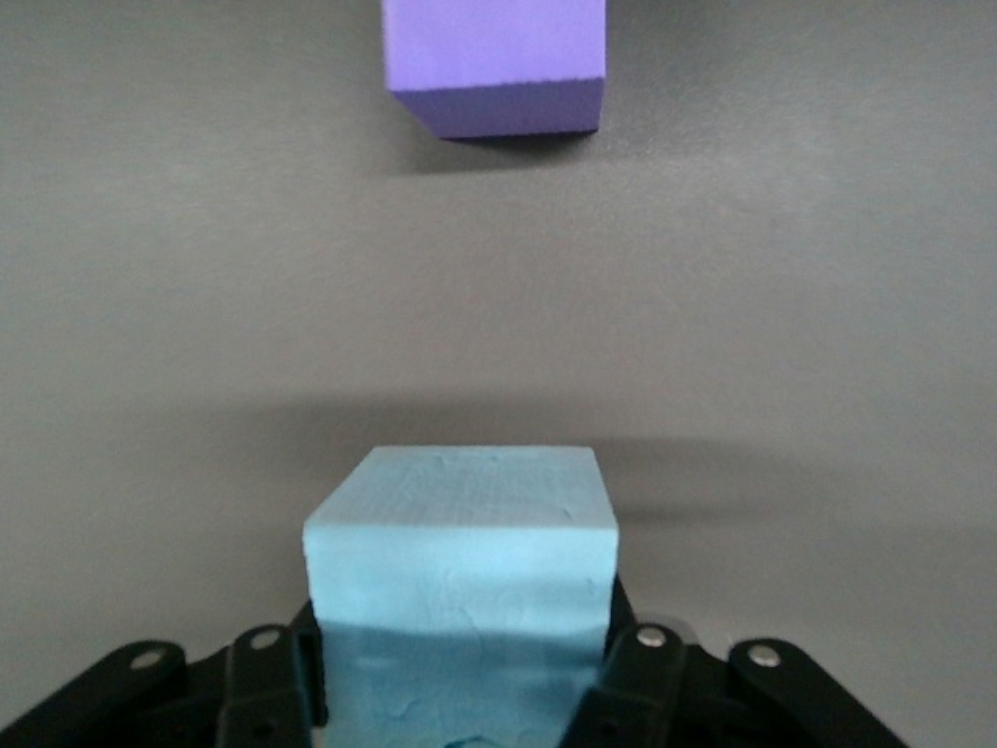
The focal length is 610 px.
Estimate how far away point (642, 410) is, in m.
0.227
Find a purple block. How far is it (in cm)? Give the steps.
Location: (494, 66)
Edge pixels: (385, 70), (605, 70)
Size in pixels = 605 - 385 = 220 px
True size ≈ 5.8 cm
Distance from the camera = focal length × true size / size in pixels = 610 × 5.8 / 220 = 16.1 cm
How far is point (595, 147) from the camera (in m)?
0.214
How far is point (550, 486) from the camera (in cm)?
13.2
